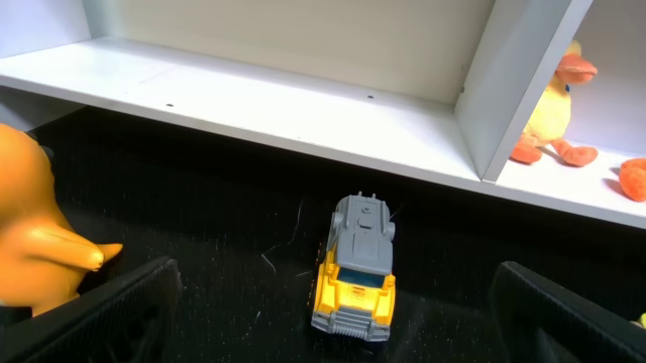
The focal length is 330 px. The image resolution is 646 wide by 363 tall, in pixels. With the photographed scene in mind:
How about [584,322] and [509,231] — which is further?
[509,231]

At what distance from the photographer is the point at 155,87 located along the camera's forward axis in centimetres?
36.1

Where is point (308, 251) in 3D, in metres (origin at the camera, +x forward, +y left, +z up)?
(0.320, 0.007, -0.068)

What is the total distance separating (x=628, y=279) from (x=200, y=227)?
1.531 ft

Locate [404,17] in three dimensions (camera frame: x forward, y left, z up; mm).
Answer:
(401, -109, 203)

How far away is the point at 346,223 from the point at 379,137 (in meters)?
0.118

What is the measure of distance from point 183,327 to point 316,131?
202mm

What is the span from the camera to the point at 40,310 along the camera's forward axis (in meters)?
0.220

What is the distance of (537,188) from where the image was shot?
0.944ft

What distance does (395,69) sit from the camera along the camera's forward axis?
43.4 centimetres

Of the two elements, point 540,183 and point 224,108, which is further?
point 224,108

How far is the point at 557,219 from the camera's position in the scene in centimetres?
43.4

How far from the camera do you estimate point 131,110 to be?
1.055 feet

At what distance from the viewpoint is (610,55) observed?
35.3 centimetres

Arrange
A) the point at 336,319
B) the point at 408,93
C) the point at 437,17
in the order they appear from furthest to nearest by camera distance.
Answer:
the point at 408,93 → the point at 437,17 → the point at 336,319

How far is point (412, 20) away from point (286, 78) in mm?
174

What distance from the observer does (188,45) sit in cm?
48.2

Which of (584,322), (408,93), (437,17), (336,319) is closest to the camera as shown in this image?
(584,322)

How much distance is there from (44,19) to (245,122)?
0.327m

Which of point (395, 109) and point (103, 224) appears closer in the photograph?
point (103, 224)

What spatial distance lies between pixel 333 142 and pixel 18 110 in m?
0.415

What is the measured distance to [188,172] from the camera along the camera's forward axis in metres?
0.399

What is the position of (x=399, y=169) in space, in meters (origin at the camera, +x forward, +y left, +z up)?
(0.296, -0.075, 0.011)
